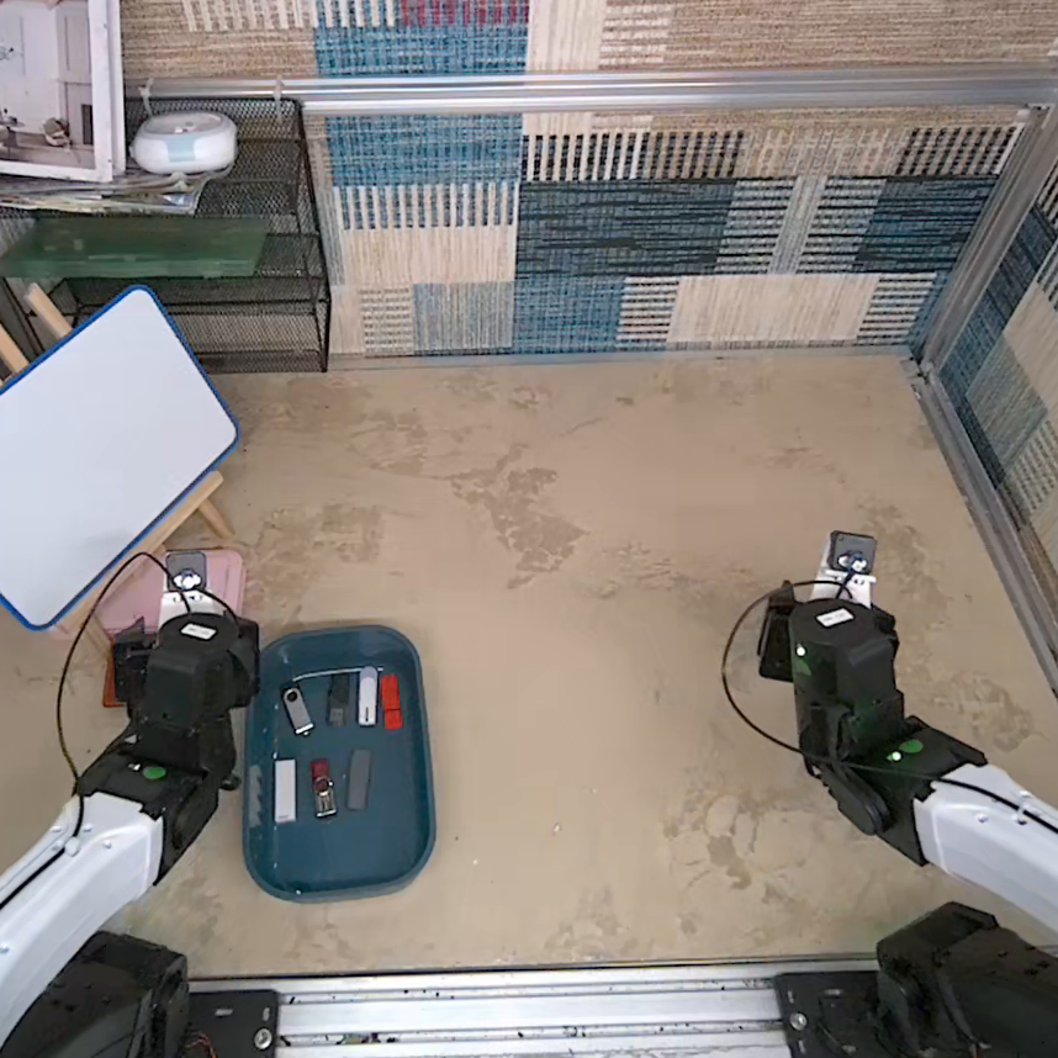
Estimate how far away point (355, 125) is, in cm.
101.3
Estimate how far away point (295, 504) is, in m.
1.094
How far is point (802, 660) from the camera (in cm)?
67.6
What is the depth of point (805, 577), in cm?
102.6
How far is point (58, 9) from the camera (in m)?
0.794
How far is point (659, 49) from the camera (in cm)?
94.9
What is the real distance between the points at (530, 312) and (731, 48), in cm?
39.6
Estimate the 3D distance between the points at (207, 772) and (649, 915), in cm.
41.8
